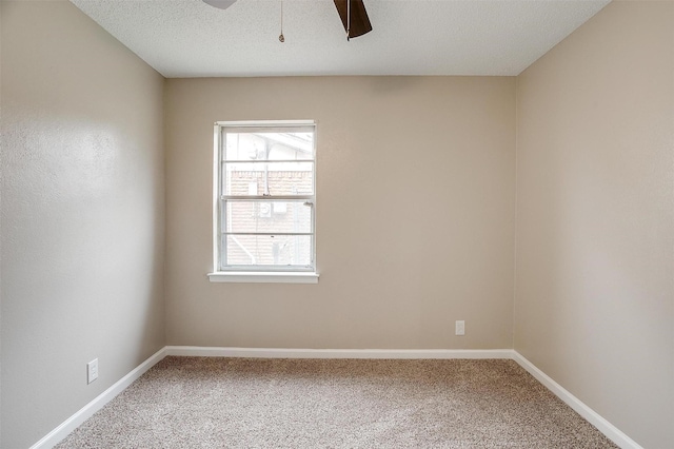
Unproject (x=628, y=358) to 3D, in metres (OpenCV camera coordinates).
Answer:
(1.53, 0.70, 1.84)

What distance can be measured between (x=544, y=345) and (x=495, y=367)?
0.45m

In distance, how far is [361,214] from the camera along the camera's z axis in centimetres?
299

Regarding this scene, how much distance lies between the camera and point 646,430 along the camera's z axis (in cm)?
174

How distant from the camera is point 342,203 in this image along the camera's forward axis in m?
2.99

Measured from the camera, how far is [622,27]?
1859 mm

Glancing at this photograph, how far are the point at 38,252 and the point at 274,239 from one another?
164 cm

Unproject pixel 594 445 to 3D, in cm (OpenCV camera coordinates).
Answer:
(139, 119, 189)

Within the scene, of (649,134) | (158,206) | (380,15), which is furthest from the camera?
(158,206)

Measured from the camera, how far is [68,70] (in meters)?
1.98

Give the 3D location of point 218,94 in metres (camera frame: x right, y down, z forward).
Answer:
(-1.01, -1.11, 3.00)

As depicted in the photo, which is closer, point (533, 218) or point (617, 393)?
point (617, 393)

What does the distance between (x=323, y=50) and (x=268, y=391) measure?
8.02 ft

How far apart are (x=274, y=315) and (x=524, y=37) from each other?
9.16 ft

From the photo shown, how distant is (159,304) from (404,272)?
2.11m

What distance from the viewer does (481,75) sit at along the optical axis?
9.62 feet

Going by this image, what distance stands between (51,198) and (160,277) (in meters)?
1.28

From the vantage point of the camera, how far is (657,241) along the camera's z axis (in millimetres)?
1677

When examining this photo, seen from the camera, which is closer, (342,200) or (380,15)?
(380,15)

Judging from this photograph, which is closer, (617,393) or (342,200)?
(617,393)

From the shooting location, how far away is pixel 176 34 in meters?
2.29

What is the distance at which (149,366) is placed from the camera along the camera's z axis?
9.18ft

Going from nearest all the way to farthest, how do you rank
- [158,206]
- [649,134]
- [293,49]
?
[649,134] < [293,49] < [158,206]
